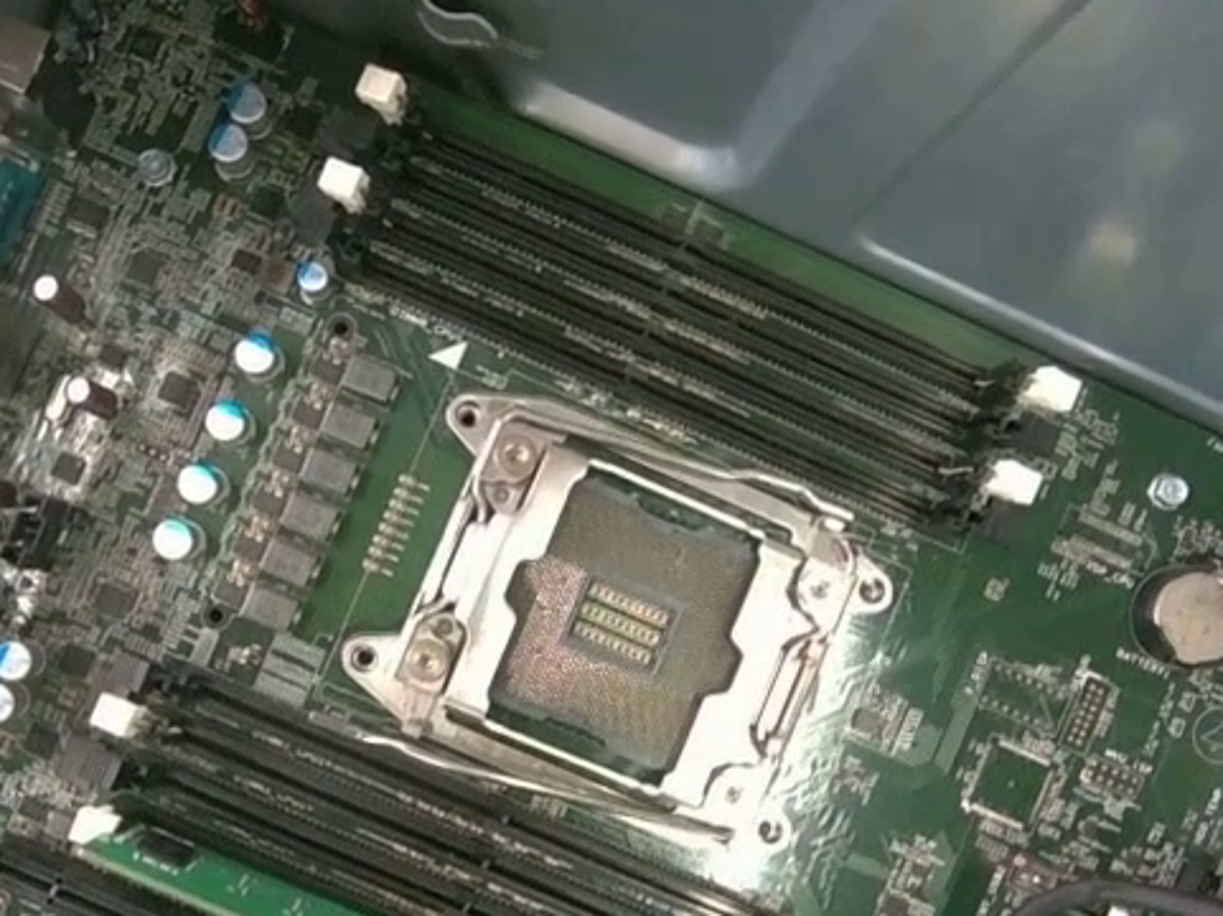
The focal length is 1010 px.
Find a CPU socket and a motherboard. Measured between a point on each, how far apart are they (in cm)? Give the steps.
CPU socket: at (629, 609), depth: about 21.4 cm
Motherboard: at (443, 533), depth: about 21.5 cm
Difference in the image plane: about 4.3 cm
Depth difference = 21.5 - 21.4 = 0.1 cm
Total distance = sqrt(difference in the image plane^2 + depth difference^2) = sqrt(4.3^2 + 0.1^2) = 4.3 cm
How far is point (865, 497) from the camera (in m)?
0.213
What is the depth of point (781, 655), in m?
0.213
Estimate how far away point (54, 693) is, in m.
0.213
